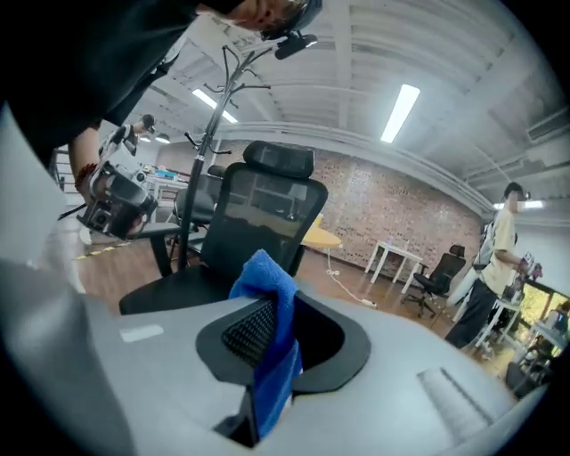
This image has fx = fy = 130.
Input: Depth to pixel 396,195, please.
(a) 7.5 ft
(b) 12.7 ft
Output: (a) 7.5 ft
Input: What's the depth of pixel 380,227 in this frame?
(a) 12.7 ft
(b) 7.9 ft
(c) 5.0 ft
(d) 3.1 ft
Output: (b) 7.9 ft
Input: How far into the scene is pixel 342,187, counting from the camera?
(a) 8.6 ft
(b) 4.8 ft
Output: (a) 8.6 ft
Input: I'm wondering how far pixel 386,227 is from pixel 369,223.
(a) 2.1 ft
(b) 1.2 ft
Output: (b) 1.2 ft
